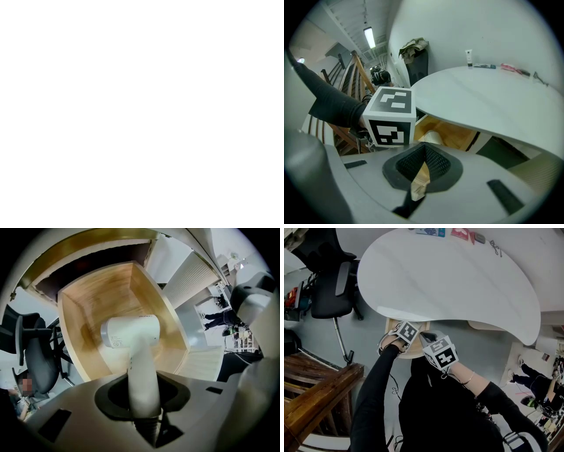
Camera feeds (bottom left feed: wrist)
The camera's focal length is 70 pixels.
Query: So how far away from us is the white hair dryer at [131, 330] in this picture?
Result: 11.3 cm.
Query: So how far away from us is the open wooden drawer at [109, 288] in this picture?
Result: 17.6 cm.
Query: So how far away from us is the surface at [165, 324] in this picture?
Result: 16.2 cm.
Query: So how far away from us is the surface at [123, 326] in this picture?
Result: 11.4 cm.
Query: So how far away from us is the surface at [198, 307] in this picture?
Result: 120.5 cm.
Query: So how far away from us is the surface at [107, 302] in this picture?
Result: 19.2 cm.
